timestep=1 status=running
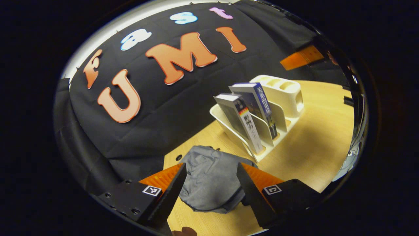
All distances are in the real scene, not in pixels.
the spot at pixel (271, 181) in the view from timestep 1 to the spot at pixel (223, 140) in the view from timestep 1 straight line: 469 mm
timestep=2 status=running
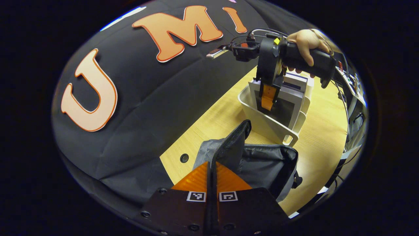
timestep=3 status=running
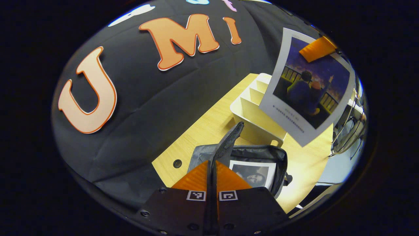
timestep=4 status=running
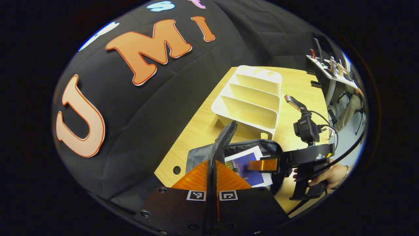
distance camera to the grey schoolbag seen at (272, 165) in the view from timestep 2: 287 mm
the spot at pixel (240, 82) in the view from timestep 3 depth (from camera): 806 mm
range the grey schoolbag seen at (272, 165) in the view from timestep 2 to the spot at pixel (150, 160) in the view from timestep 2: 636 mm
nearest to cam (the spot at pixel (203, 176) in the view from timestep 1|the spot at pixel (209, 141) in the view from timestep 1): the spot at pixel (203, 176) in the view from timestep 1
